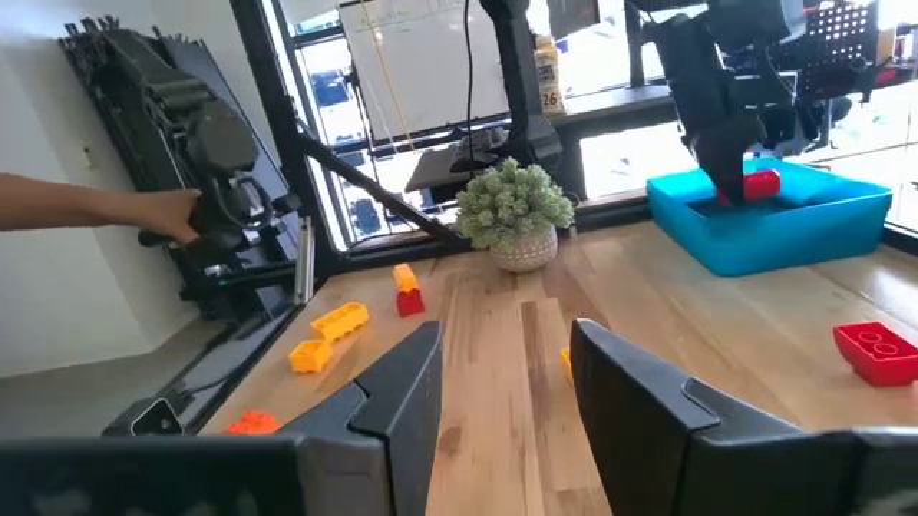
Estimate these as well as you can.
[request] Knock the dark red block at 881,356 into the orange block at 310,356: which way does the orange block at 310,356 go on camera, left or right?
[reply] left
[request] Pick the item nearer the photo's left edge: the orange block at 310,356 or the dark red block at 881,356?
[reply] the orange block
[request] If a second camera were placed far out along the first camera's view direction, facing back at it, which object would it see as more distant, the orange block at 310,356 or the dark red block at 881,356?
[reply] the dark red block
